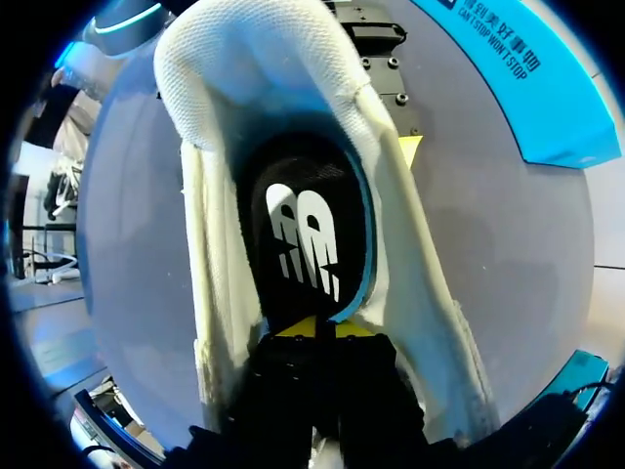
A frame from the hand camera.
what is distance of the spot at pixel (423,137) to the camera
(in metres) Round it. 0.13 metres
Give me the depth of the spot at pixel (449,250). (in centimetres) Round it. 13 centimetres
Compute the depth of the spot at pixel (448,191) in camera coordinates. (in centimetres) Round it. 13 centimetres
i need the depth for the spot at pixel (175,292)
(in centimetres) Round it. 14 centimetres
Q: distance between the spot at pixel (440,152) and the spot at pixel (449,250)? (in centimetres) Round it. 8 centimetres
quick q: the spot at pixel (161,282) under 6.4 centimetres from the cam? nope
